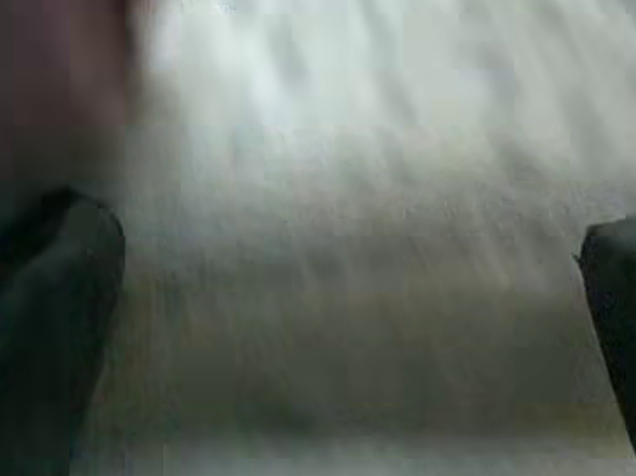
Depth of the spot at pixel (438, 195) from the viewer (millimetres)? 102 mm
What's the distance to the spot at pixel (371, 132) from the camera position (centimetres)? 10.3 cm
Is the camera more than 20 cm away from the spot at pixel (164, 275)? no
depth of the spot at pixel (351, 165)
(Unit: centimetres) 10.2 cm
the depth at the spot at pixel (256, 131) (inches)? 4.0 in
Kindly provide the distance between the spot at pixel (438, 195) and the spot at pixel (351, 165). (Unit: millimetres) 13 mm
